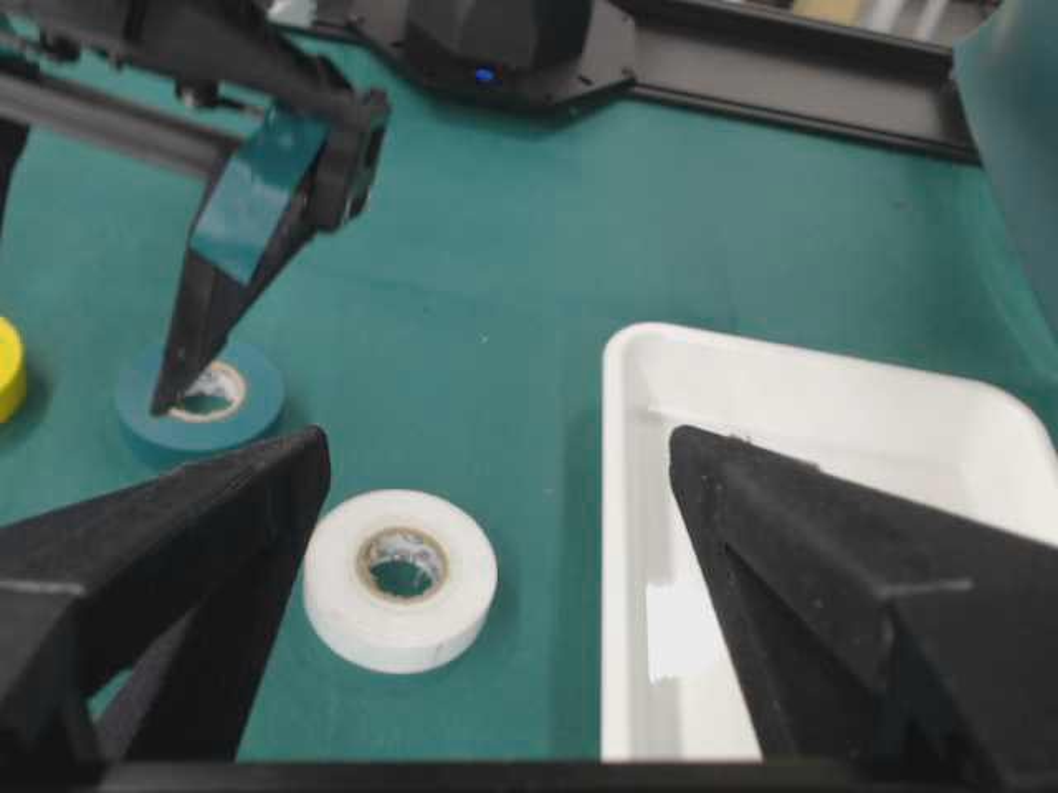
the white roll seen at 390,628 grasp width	7.4 centimeters
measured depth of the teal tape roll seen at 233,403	46.2 centimeters
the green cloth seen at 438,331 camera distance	54.2 centimeters
